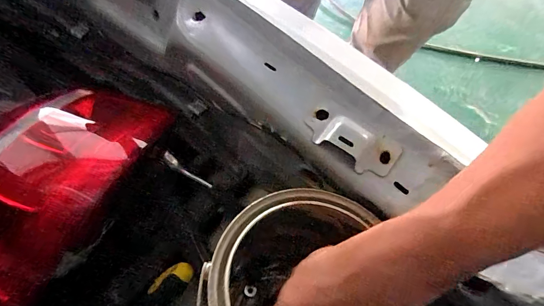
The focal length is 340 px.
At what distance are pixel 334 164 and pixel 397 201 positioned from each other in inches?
2.42

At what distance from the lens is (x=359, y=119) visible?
0.323 m

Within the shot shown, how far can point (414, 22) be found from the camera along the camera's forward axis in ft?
1.833

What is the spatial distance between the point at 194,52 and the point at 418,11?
381mm

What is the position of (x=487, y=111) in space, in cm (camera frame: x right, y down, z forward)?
(77.2, -14.9, 121.5)

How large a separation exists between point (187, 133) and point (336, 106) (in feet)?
0.773

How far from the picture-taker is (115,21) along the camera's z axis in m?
0.451

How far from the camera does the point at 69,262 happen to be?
0.395m

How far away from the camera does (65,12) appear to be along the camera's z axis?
51.5 cm

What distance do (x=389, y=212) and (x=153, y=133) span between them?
32.6 centimetres

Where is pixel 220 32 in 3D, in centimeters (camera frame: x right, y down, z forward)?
(-5.6, -13.2, 37.1)

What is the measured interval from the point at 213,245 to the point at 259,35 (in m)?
0.272

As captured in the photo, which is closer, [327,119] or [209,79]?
[327,119]

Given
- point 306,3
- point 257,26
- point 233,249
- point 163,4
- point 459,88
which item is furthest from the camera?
point 459,88

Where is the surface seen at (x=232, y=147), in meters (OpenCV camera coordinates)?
(-0.056, -0.007, 0.479)

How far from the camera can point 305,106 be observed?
32.9 centimetres

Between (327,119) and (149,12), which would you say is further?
(149,12)

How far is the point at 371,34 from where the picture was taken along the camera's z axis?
0.612m

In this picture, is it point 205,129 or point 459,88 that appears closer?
point 205,129

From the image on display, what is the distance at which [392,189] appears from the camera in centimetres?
29.4

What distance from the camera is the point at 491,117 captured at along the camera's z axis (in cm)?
119.3

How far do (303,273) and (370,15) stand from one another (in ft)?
1.680

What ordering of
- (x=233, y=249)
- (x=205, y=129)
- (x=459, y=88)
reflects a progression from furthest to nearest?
(x=459, y=88) → (x=205, y=129) → (x=233, y=249)
